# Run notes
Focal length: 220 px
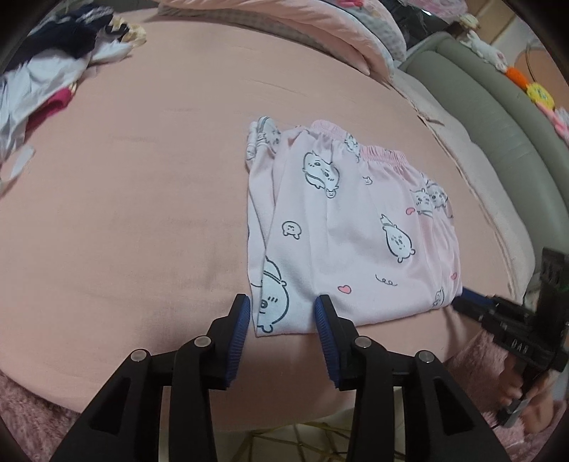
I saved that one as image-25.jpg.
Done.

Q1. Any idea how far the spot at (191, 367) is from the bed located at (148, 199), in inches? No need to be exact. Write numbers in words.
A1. five inches

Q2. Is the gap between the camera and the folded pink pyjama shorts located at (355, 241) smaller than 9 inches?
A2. yes

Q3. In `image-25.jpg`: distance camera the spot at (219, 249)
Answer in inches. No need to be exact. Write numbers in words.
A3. six inches

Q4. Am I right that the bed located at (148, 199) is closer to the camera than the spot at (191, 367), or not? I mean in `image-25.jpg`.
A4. no

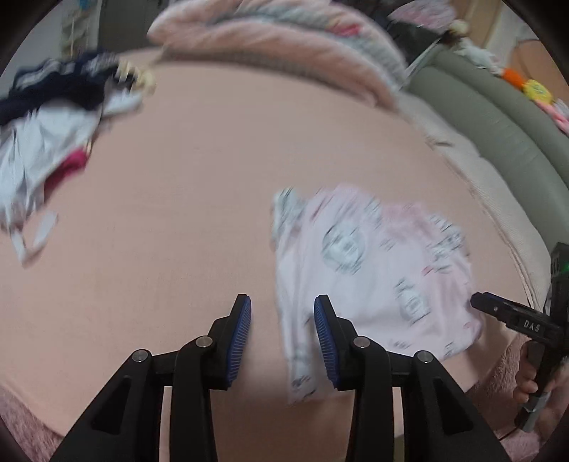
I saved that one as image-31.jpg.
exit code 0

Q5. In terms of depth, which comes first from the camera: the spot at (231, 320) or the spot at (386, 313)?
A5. the spot at (231, 320)

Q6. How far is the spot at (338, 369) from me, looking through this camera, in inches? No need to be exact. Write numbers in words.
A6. three inches

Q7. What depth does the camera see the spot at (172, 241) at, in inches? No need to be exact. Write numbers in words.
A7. seven inches

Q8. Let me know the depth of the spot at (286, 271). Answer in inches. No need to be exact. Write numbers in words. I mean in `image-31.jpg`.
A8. six inches

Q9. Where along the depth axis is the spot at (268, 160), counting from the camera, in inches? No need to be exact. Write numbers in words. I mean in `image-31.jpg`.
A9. ten inches

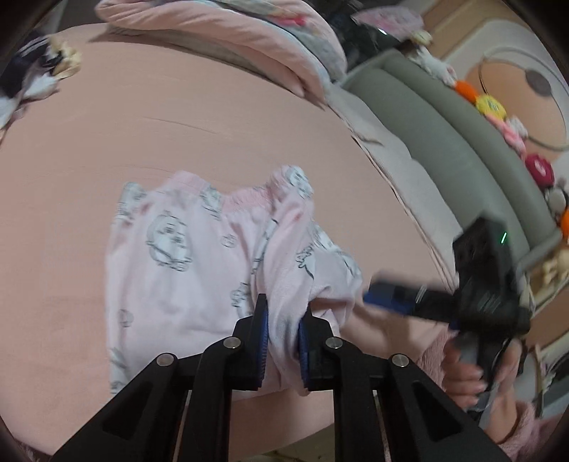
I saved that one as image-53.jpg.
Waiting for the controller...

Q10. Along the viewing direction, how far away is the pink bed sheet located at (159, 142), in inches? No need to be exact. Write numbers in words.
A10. nine inches

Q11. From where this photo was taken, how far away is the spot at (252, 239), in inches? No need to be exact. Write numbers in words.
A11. six inches

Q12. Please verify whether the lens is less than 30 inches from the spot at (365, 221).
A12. yes

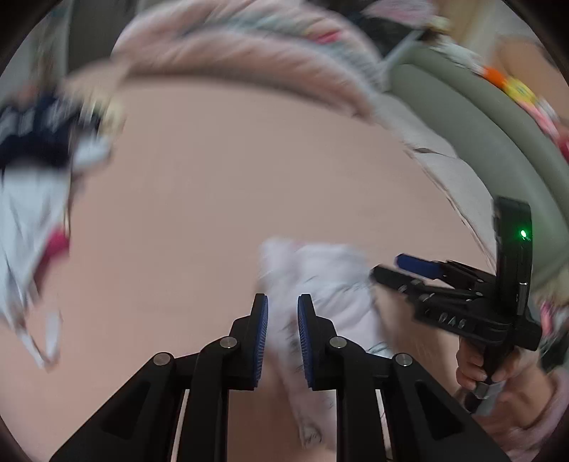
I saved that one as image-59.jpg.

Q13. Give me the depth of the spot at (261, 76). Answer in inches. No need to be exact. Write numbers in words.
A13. twenty inches

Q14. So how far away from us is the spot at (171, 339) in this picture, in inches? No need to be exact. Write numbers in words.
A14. six inches

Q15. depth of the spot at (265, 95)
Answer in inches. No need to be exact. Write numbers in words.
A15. twenty-one inches

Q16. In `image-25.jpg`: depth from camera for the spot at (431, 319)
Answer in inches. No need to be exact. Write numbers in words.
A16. seven inches

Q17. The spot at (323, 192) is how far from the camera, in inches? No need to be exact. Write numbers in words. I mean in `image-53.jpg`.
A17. fourteen inches

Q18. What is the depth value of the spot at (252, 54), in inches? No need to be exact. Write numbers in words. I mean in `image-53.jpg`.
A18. nineteen inches

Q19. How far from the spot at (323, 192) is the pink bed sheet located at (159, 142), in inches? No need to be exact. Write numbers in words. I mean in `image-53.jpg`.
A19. ten inches

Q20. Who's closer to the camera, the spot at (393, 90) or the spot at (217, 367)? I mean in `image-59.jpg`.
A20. the spot at (217, 367)

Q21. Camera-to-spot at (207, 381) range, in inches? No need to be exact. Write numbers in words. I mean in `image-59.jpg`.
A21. two inches

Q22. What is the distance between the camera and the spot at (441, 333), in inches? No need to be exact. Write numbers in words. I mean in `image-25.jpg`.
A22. seven inches

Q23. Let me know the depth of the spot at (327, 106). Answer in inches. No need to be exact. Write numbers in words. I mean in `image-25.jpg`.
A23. twelve inches

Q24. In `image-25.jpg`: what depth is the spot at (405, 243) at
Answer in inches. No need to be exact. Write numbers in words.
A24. seven inches

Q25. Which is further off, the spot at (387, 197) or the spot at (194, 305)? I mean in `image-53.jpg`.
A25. the spot at (387, 197)

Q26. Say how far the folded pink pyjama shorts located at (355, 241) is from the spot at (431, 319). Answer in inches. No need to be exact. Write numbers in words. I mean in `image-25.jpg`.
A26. five inches

